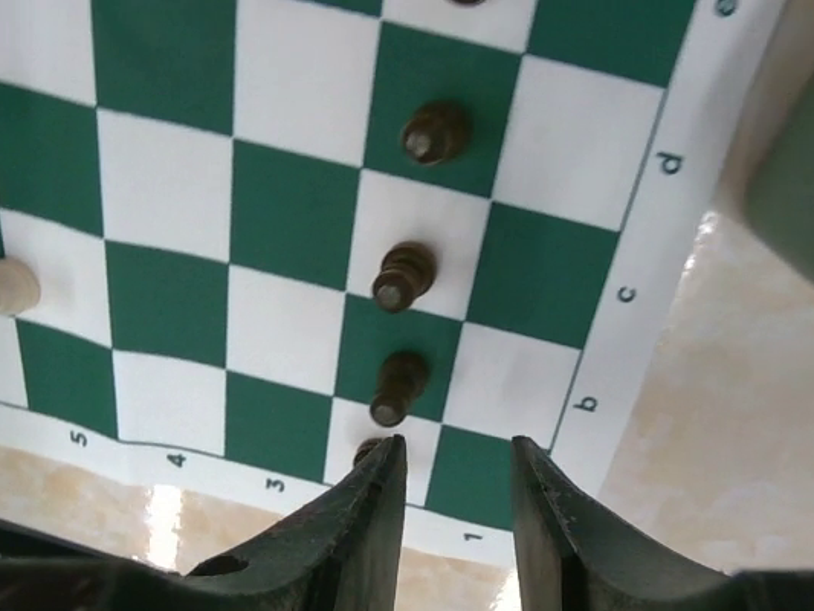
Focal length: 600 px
If the image centre were the origin and the x-axis pointed left, would the cream turned chessmen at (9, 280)'s x value be negative or positive? positive
If the cream turned chessmen is the target, which direction of camera turn would correct the aim, left or right? left
